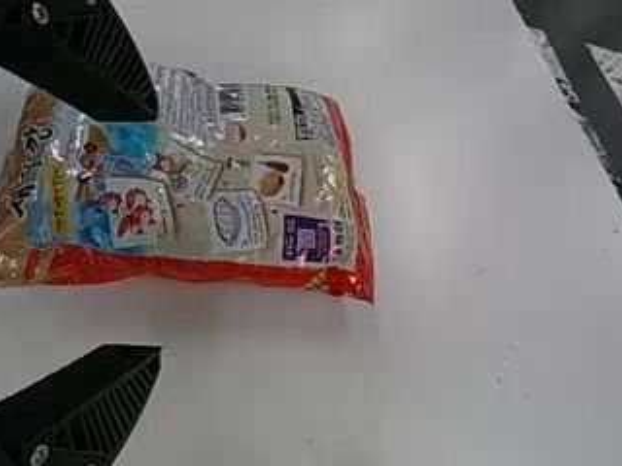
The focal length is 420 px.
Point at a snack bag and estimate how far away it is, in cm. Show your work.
Location: (207, 195)
Opposite edges: (3, 173), (352, 187)
Size in the image = sqrt((352 - 3)^2 + (187 - 173)^2) = 349 px
True size: about 19.7 cm
Distance from the camera = focal length * true size / size in the image = 420 * 19.7 / 349 = 23.7 cm
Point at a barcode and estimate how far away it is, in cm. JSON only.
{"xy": [232, 92], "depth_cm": 28.5}
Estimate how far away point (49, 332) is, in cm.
22.0
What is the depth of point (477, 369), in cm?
29.4
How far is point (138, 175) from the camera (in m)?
0.224
